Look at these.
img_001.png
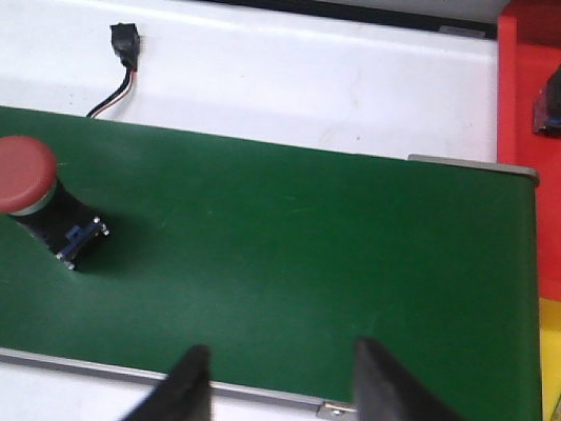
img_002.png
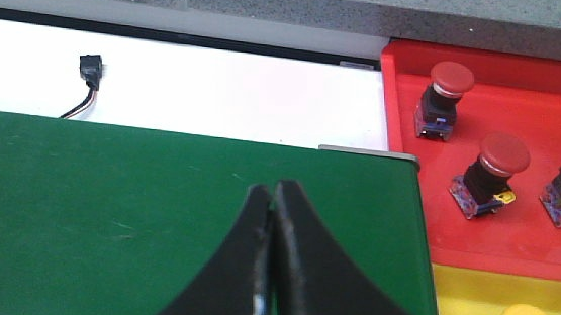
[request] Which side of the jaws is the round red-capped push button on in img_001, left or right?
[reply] left
